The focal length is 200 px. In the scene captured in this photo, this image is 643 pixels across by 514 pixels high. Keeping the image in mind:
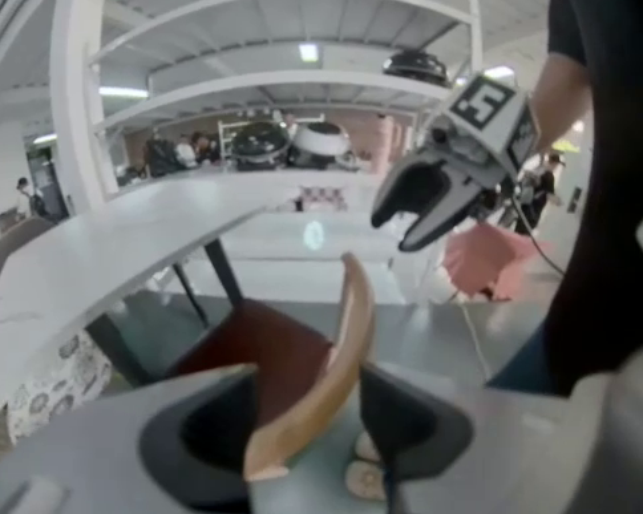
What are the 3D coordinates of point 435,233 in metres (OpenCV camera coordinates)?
(0.108, -0.023, 0.178)

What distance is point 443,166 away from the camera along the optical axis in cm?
18.3

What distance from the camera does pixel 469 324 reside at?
3.411 feet

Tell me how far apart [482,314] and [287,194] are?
140.8 centimetres

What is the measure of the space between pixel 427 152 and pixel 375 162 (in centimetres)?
76.4

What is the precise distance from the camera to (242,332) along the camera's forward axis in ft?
1.65

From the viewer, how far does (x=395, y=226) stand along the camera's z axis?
136.0 centimetres

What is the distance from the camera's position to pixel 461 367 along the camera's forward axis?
2.690ft

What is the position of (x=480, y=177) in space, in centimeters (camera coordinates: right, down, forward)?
(14.6, -7.4, 15.3)

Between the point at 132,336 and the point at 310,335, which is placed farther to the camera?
the point at 132,336

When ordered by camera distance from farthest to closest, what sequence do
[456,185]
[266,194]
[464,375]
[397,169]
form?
[464,375]
[266,194]
[397,169]
[456,185]

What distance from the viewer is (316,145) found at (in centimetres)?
84.9

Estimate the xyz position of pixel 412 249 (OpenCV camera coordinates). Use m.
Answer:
(0.089, -0.008, 0.189)

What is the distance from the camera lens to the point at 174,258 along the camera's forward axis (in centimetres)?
23.8

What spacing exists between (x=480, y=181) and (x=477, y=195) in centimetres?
1.4

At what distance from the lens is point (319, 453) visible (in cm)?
55.1

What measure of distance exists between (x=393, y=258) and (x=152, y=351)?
74.25 inches

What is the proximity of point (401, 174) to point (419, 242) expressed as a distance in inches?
3.38

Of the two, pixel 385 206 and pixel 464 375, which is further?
pixel 464 375

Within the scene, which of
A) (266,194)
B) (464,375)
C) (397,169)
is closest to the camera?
(397,169)

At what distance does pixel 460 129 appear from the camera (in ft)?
0.53

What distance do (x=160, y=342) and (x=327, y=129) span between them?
141.4 cm

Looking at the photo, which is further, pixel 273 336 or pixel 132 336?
pixel 132 336
